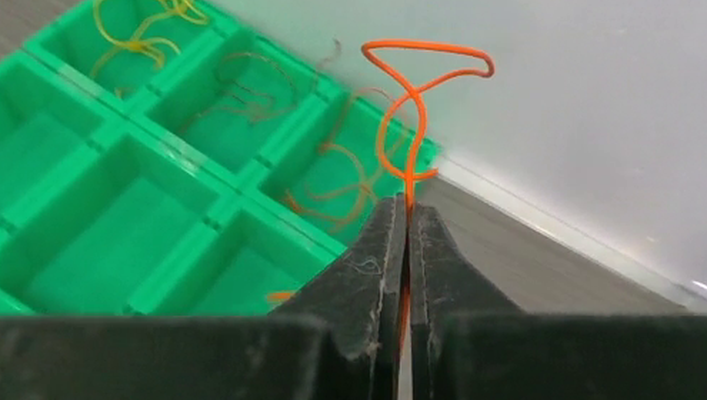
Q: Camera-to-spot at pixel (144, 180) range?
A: 614 millimetres
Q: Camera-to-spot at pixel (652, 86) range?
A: 469 millimetres
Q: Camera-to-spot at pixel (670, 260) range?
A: 627 millimetres
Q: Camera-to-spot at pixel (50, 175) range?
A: 526 millimetres
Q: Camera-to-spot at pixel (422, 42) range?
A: 557 millimetres
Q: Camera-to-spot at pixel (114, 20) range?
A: 641 millimetres
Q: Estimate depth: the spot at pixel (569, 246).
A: 647 millimetres
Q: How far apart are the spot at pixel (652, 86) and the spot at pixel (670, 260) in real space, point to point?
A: 242 millimetres
